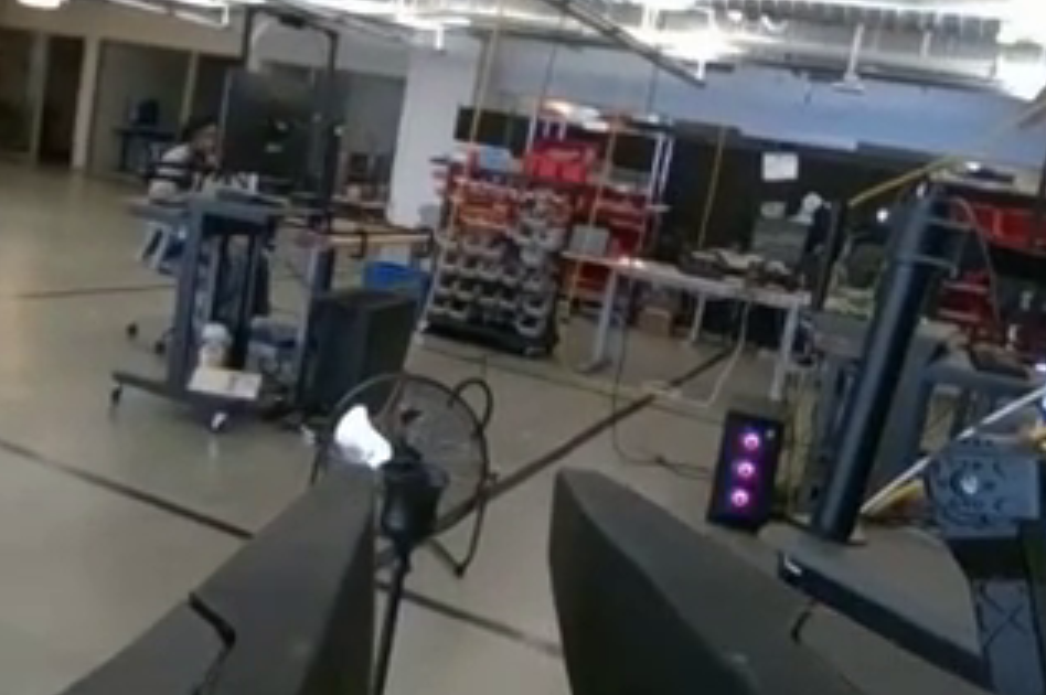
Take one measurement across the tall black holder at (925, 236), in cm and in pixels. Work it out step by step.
True size ≈ 38.8 cm
Edge pixels: (837, 541), (936, 201)
Size in pixels = √((936 - 837)² + (541 - 201)²) = 354 px
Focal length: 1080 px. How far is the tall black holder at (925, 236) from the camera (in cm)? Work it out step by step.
Depth = focal length · true size / size in pixels = 1080 · 38.8 / 354 = 118.4 cm
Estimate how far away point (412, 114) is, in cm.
562.6
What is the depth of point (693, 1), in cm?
537.6
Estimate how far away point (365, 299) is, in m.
4.367
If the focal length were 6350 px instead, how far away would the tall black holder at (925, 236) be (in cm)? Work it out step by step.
Depth = focal length · true size / size in pixels = 6350 · 38.8 / 354 = 696.0 cm
